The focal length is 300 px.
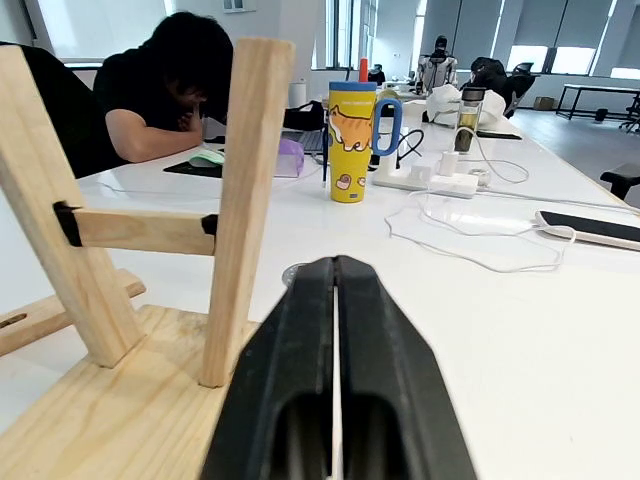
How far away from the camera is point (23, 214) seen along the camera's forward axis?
17.6 cm

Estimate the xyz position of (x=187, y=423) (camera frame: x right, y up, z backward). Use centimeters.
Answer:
(-8.3, -10.1, -18.4)

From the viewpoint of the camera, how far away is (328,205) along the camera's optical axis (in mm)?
520

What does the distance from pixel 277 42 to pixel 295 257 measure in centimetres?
26.6

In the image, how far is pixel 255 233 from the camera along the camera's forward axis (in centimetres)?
17.5

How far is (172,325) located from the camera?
0.816ft

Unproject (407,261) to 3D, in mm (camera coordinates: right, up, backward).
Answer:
(101, -6, -371)

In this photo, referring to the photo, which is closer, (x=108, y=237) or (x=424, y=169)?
(x=108, y=237)

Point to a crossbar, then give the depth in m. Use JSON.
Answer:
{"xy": [140, 229], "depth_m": 0.184}

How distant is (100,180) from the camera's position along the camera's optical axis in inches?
24.38

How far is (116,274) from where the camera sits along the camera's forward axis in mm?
228

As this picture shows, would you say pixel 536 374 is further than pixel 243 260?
Yes

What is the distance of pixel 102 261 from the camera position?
0.713 feet

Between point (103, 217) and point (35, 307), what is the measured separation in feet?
0.567

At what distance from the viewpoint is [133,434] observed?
17.7 cm

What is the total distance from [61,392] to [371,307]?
0.776ft

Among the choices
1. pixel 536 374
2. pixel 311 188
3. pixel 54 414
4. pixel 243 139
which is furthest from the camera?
pixel 311 188

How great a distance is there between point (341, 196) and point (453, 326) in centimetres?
31.8
